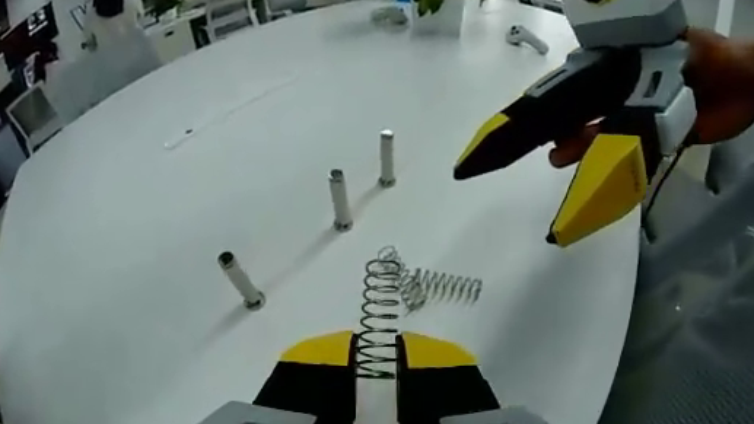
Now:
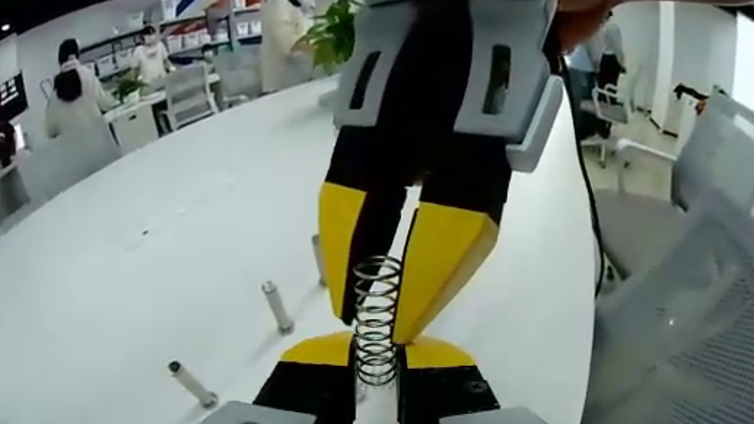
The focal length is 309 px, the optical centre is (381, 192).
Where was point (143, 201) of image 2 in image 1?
[186, 104]
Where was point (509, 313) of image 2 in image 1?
hidden
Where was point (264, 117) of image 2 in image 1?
[314, 28]
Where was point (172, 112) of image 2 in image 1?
[212, 27]
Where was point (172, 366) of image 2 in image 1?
[224, 257]
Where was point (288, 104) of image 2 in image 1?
[338, 18]
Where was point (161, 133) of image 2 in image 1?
[199, 46]
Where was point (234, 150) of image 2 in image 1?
[283, 56]
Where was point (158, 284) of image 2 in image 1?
[202, 181]
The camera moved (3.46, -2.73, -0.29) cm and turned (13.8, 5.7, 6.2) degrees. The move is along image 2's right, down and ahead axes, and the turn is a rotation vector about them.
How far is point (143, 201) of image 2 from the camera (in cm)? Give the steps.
Match in image 1: (186, 104)
Lens distortion: too large to triangulate
Estimated depth ≈ 47.9 cm
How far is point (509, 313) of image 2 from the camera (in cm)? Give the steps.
Match in image 1: hidden, so can't triangulate
Estimated depth ≈ 25.4 cm
